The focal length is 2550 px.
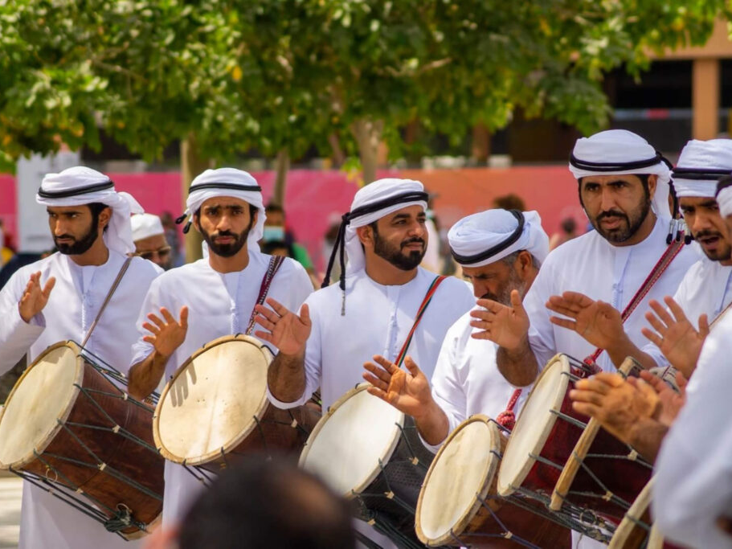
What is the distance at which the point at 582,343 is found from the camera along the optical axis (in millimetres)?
8830

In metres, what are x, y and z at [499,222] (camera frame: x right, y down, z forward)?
(0.49, -0.19, 9.38)

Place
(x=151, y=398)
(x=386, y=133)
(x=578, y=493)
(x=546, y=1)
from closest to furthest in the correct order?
(x=578, y=493) < (x=151, y=398) < (x=546, y=1) < (x=386, y=133)

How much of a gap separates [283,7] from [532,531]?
1183 cm

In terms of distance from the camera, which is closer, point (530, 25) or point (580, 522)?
point (580, 522)

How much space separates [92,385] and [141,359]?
55cm

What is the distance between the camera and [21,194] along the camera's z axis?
89.7ft

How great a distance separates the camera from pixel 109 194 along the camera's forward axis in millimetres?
11739

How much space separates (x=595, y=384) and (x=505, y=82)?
15.6m

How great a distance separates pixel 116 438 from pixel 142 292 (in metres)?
1.59

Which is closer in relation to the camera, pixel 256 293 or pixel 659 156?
pixel 659 156

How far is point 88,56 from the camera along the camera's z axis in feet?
60.5

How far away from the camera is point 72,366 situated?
10.1 meters

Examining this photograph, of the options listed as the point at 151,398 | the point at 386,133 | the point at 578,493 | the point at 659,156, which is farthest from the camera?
the point at 386,133

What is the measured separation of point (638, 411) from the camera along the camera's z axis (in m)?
5.50

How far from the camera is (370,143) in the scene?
20.9m

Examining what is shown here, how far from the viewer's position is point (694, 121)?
48255mm

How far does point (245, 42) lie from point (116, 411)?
942 centimetres

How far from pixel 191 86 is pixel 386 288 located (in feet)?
30.1

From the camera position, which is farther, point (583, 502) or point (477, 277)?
point (477, 277)

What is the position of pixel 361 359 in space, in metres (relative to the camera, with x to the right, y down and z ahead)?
(-0.02, 0.32, 9.67)

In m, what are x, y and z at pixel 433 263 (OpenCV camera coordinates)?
(0.57, -0.09, 21.49)

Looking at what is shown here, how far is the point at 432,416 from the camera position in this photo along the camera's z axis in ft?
27.8
